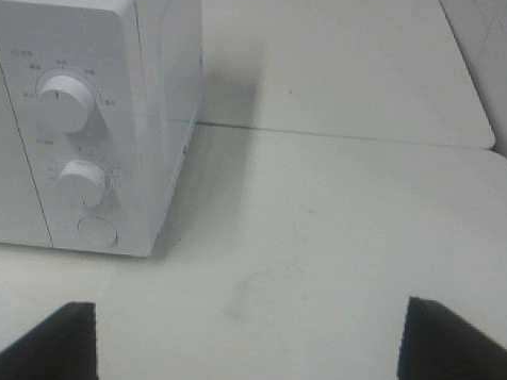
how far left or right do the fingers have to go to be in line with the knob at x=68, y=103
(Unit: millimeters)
119 mm to the left
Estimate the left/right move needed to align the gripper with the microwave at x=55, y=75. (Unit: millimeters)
129 mm to the left
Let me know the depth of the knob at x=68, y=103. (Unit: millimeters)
Roughly 368 mm
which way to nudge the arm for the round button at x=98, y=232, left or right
Left
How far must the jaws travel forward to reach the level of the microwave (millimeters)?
Roughly 280 mm
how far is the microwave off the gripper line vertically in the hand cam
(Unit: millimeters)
21 mm up
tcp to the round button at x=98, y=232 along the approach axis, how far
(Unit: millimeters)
Roughly 339 mm
